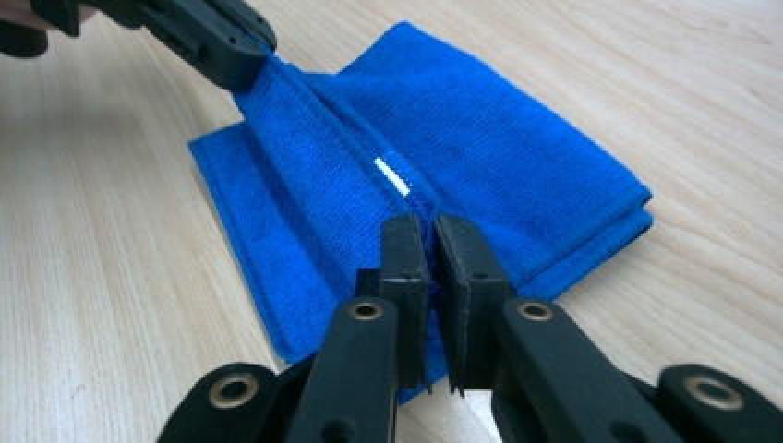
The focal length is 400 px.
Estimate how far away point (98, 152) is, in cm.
21.3
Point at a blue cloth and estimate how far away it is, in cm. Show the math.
Pixel: (407, 133)
Endpoints: (224, 222), (579, 135)
Apparent span = √((579 - 224)² + (222 - 135)²) = 366 px
Physical span ≈ 14.6 cm
Distance from the camera = focal length × physical span / apparent span = 400 × 14.6 / 366 = 16.0 cm
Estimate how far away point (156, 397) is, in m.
0.135
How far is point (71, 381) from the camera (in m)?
0.141
